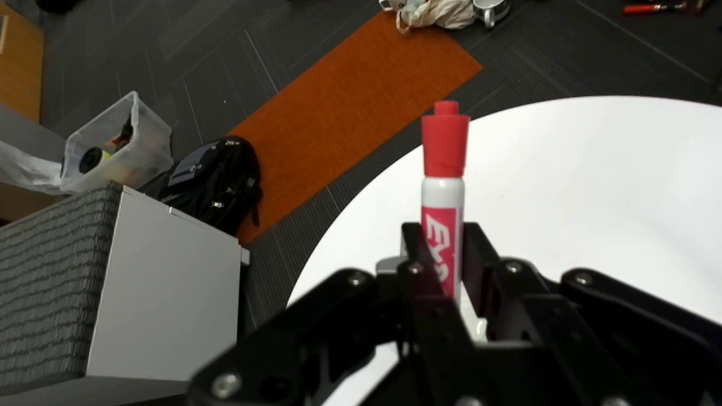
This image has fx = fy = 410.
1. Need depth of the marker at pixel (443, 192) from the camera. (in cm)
Roughly 15.3 cm from the viewpoint.
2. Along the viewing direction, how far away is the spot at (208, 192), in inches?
Roughly 58.5 in.
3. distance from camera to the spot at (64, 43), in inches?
Close to 127.1 in.
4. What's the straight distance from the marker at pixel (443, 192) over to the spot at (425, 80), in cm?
About 142.5 cm apart.
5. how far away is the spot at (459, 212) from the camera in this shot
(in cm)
Somewhere near 15.6 cm.
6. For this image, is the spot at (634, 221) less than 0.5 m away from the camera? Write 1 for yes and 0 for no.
1
